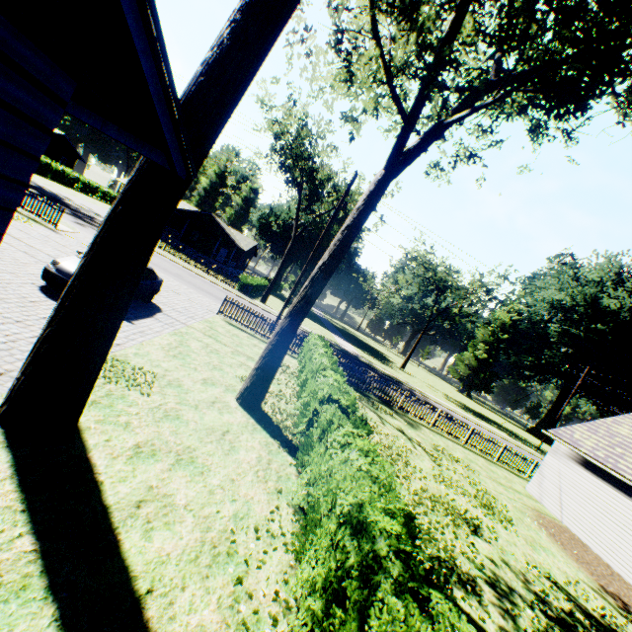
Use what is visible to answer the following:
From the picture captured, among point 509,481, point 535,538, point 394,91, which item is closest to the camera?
point 394,91

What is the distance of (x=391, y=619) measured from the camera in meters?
2.75

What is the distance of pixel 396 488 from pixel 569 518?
16.1 meters

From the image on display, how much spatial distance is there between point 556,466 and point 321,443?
17.0 m

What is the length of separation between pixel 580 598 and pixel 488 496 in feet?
13.2

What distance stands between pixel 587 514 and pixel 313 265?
51.3m

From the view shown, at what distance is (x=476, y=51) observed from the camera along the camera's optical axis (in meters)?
9.84

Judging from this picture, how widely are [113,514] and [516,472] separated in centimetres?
2426

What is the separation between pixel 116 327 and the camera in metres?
4.98

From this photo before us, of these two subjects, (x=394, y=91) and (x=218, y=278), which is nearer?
(x=394, y=91)

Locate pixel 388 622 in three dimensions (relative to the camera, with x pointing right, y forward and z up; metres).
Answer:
(0.64, 2.78, -2.70)

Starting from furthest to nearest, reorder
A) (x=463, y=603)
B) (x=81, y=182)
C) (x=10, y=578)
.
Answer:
(x=81, y=182)
(x=463, y=603)
(x=10, y=578)

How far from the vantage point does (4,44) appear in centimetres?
200

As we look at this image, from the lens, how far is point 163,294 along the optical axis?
54.4ft

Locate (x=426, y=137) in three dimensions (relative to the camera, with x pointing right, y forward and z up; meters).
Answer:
(3.18, 9.12, 5.14)

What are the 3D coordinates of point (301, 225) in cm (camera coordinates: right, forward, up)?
(-253, 5584, 1597)

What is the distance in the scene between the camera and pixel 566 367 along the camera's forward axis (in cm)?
5591

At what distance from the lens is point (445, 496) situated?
35.6 feet

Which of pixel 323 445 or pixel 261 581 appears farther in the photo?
pixel 323 445

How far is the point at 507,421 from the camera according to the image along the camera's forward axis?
6456cm

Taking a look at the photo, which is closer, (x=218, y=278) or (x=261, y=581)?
(x=261, y=581)

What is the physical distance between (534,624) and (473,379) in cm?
6888

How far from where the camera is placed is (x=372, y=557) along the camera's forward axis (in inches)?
143
